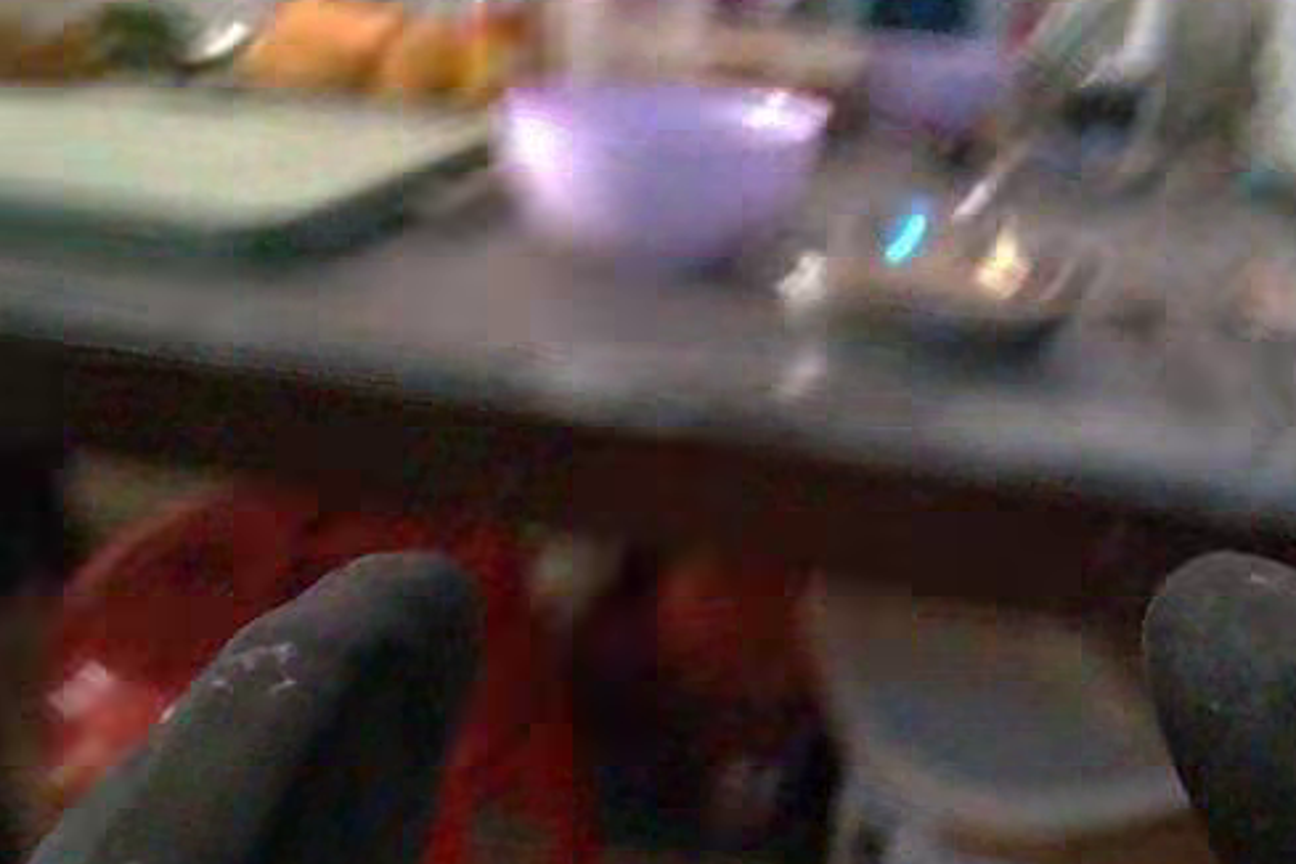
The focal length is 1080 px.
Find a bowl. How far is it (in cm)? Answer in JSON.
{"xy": [650, 176], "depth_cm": 41.2}
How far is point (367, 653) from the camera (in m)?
0.076
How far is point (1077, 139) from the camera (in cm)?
82.6
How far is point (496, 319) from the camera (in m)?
0.395
